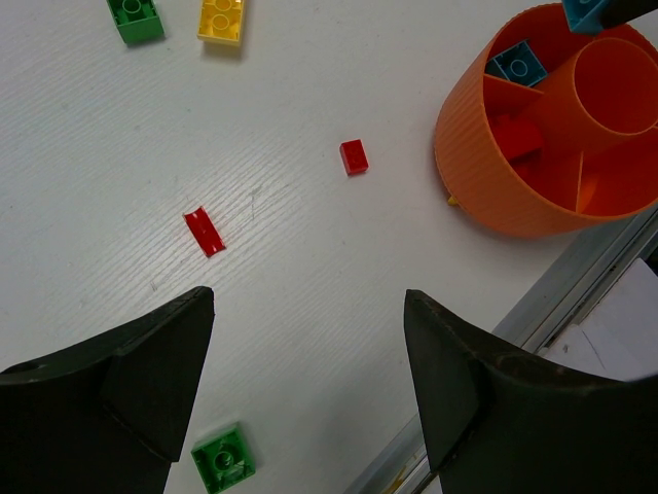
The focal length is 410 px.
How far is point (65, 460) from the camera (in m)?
0.068
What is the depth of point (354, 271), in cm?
31.3
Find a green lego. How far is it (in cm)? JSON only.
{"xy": [223, 457], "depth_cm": 26.4}
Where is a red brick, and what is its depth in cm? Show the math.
Location: (355, 156)
Opposite edges: (349, 141), (359, 174)
Size in the image = √((359 − 349)² + (174 − 141)²) = 34 px
Actual size ≈ 2.7 cm
Distance = focal length × actual size / size in the image = 410 × 2.7 / 34 = 32.6 cm
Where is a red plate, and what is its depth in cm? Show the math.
Location: (204, 232)
Opposite edges: (193, 212), (216, 253)
Size in the image = √((216 − 193)² + (253 − 212)²) = 47 px
Actual size ≈ 3.4 cm
Distance = focal length × actual size / size in the image = 410 × 3.4 / 47 = 29.7 cm
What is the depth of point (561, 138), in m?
0.246
